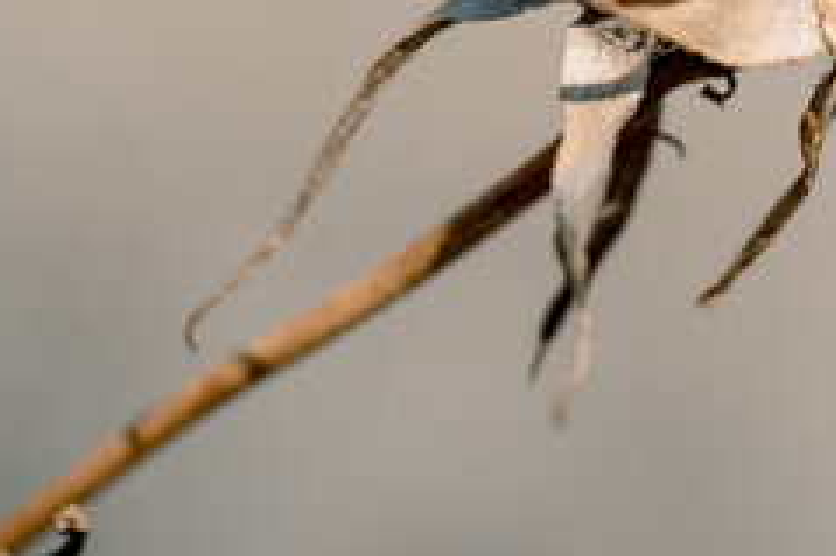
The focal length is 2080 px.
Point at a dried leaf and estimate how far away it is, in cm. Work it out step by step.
Pixel: (589, 152)
Edges: (557, 417), (606, 19)
Apparent size = sqrt((606 - 557)**2 + (417 - 19)**2) = 401 px
Actual size ~ 1.4 cm
Depth = focal length * actual size / apparent size = 2080 * 1.4 / 401 = 7.3 cm
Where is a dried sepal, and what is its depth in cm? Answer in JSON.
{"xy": [694, 8], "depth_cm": 7.5}
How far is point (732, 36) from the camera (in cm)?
7.6
